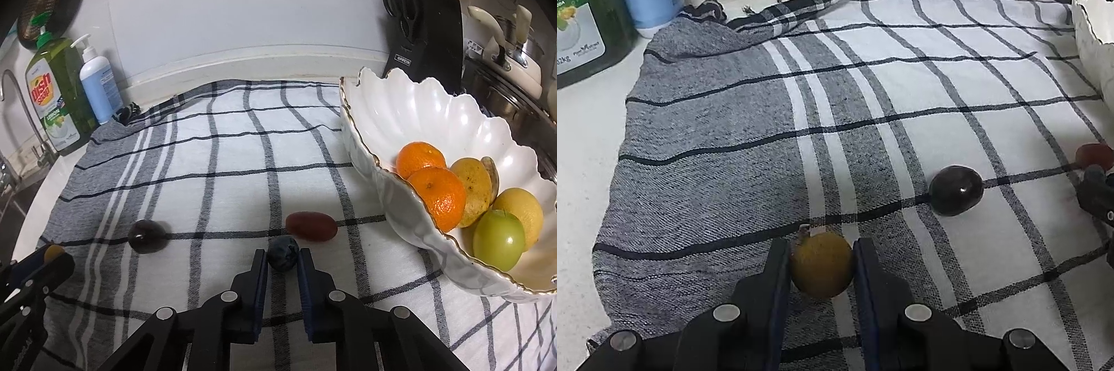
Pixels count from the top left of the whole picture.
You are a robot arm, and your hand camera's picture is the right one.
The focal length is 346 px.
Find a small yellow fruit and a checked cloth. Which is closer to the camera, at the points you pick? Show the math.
Small yellow fruit: pixel (822, 264), depth ≈ 10.6 cm
Checked cloth: pixel (881, 94), depth ≈ 23.4 cm
Compare the depths: 10.6 < 23.4
Closer to the camera: small yellow fruit
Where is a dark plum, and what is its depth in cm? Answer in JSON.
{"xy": [956, 189], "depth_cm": 15.8}
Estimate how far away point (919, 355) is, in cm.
6.4
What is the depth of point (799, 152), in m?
0.200
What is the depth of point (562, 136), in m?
0.224
